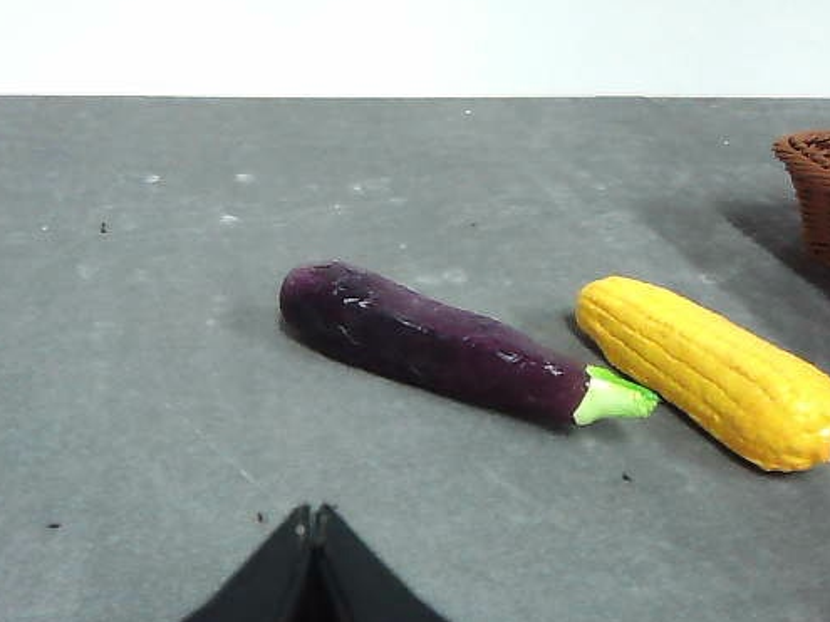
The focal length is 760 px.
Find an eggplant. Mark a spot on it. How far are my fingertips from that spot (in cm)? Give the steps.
Where the fingertips would meet: pixel (312, 530), depth ≈ 13.3 cm
Eggplant: pixel (436, 342), depth ≈ 32.8 cm
Ahead = object depth - fingertip depth = 32.8 - 13.3 = 19.5 cm
Right of the fingertips ≈ 5.4 cm
Down from the fingertips ≈ -4.1 cm
Total distance = √(ahead² + right² + down²) = √(19.5² + 5.4² + (-4.1)²) = 20.6 cm
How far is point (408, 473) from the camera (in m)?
0.298
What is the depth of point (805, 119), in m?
0.730
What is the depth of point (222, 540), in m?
0.264
